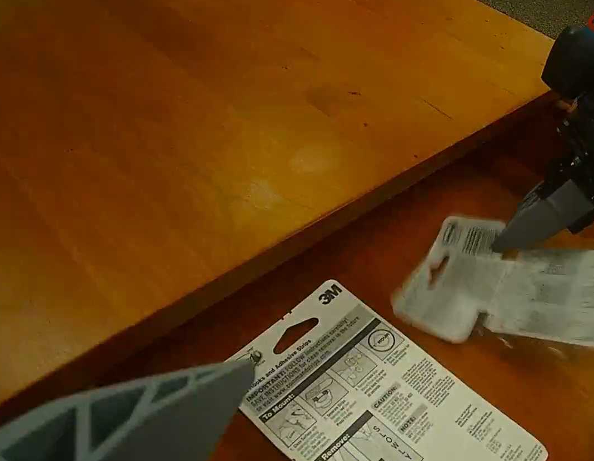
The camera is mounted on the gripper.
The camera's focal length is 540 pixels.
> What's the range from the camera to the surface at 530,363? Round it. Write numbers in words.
thirty-four centimetres
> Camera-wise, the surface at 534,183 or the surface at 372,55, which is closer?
the surface at 372,55
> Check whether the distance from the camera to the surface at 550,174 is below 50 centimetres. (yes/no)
yes
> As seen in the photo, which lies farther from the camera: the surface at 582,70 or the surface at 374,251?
the surface at 374,251
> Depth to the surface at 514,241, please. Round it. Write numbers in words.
thirty-five centimetres
